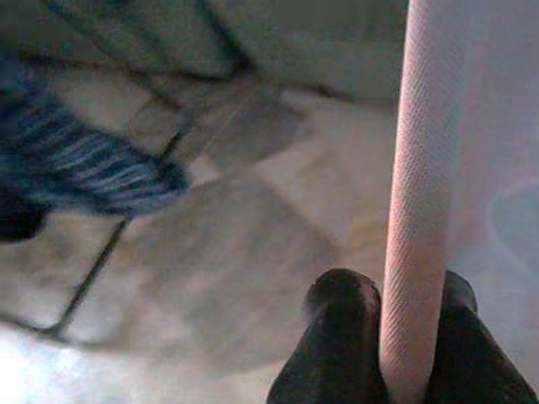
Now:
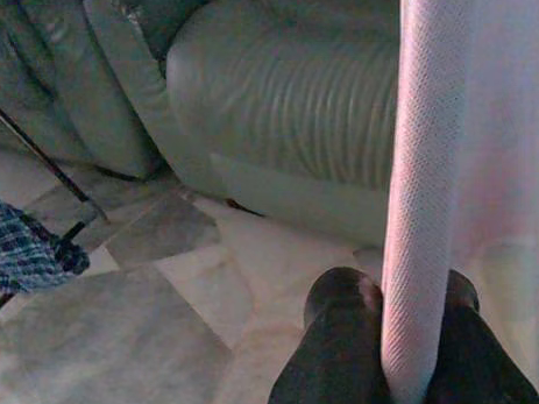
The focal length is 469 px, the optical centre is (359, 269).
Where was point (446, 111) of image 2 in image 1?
moved
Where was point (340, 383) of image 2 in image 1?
on the gripper
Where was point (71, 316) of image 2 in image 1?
[186, 228]
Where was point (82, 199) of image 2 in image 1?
[174, 109]
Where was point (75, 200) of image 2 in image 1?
[168, 111]
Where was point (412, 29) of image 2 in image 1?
moved
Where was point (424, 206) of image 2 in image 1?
moved
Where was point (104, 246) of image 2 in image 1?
[203, 154]
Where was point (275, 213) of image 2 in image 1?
[371, 95]
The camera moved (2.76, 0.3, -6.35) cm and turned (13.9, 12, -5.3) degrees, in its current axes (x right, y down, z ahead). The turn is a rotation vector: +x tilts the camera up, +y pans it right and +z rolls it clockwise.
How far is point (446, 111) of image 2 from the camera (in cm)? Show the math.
Same point in image 1: it moved, so can't triangulate
Estimated depth ≈ 5.7 cm
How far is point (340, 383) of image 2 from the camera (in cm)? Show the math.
Same point in image 1: it moves with the camera, so can't triangulate
Estimated depth ≈ 5.7 cm
